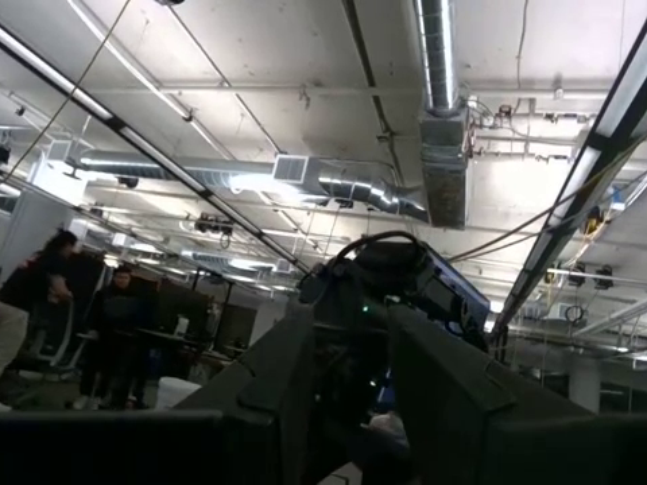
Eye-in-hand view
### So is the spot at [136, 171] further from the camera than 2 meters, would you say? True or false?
True

